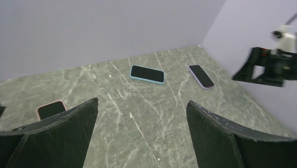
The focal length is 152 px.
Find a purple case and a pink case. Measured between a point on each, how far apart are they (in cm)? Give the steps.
Purple case: pixel (200, 76), depth ≈ 73.2 cm
Pink case: pixel (51, 109), depth ≈ 45.7 cm
Gap across the image ≈ 56.1 cm
Depth gap = 73.2 - 45.7 = 27.5 cm
Distance = √(gap across the image² + depth gap²) = √(56.1² + 27.5²) = 62.5 cm
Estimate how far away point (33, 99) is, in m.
0.476
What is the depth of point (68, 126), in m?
0.094
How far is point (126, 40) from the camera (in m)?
0.642
